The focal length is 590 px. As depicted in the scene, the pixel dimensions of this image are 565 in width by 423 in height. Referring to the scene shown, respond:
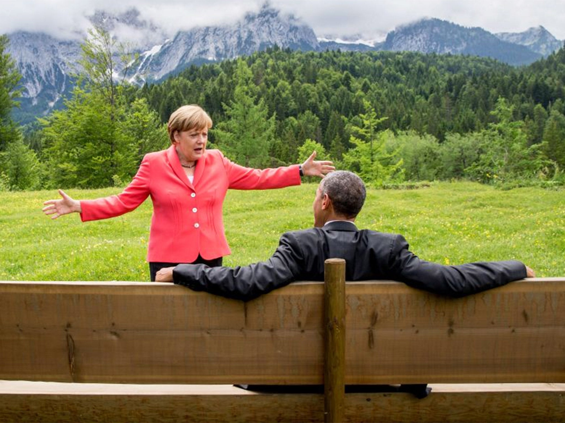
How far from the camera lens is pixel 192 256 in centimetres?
454

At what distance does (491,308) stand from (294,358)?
0.96 meters

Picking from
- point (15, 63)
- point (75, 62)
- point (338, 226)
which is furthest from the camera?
point (15, 63)

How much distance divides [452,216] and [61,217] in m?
13.2

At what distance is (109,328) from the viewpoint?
278 cm

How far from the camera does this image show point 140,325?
9.08 feet

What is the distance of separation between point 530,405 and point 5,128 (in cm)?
5878

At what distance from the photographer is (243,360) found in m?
2.80

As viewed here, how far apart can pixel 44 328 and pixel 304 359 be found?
1.25 m

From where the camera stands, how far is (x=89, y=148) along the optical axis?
4531 centimetres

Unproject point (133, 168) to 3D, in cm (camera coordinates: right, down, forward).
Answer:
(-1226, -356, 4841)

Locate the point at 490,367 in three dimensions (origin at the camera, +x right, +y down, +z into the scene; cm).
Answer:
(100, 75, 282)

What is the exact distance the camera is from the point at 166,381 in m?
2.84

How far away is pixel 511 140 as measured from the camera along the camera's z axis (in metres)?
56.9

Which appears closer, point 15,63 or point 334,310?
point 334,310

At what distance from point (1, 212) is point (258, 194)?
10175 mm

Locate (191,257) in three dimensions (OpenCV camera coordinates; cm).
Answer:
(-70, 35, 454)

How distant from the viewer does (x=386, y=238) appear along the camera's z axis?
3004 millimetres

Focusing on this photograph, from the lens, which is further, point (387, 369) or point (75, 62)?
point (75, 62)

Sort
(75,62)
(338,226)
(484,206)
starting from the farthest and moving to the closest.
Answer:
(75,62), (484,206), (338,226)

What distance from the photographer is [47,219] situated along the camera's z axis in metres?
19.9

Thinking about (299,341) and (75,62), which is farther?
(75,62)

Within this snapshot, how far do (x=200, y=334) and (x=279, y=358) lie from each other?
1.30 feet
